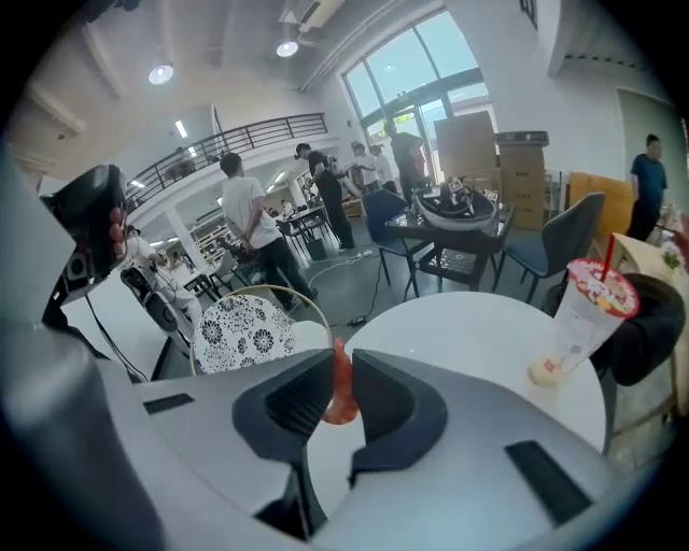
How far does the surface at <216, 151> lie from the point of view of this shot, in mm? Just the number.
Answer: 2968
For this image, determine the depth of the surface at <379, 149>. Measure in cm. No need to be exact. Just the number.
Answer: 278
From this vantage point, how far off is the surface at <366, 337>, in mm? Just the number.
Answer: 349
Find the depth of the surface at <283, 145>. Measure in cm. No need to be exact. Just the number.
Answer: 384
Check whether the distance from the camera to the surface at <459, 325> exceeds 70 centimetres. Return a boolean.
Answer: false
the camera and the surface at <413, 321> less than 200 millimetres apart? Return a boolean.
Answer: false
